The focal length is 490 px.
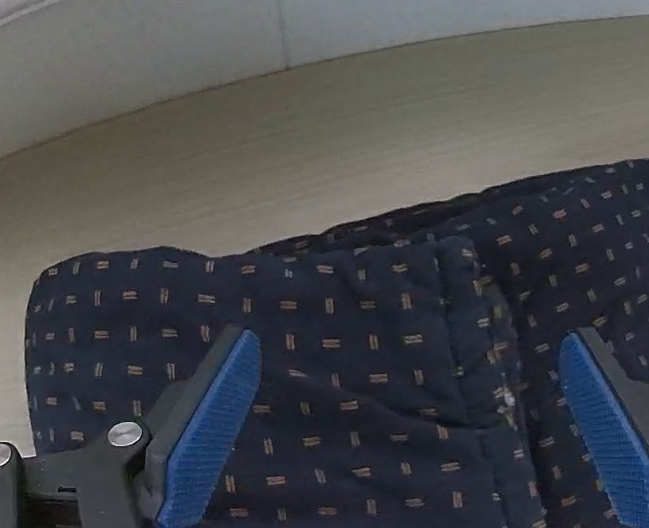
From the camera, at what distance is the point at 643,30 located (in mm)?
344

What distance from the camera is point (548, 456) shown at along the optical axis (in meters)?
0.181

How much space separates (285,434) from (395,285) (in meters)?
0.079

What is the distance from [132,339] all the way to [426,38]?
0.292 m

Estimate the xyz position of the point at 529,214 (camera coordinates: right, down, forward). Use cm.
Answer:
(10.0, -2.3, 22.6)

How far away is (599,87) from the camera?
0.324 metres

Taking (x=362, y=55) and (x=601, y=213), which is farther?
(x=362, y=55)

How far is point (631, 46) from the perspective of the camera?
1.108 feet

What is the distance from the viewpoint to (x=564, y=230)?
0.221m

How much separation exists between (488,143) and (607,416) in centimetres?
26.3

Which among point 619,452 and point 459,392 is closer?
point 619,452

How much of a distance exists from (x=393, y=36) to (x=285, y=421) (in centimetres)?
27.7

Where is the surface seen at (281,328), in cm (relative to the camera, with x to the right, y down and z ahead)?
(-1.9, 2.7, 20.7)

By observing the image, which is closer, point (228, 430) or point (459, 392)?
point (228, 430)

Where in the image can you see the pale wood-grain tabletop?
(3, 192)

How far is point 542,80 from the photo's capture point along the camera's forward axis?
328 millimetres

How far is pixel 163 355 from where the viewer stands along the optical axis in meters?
0.202

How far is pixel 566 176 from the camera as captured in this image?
238 millimetres
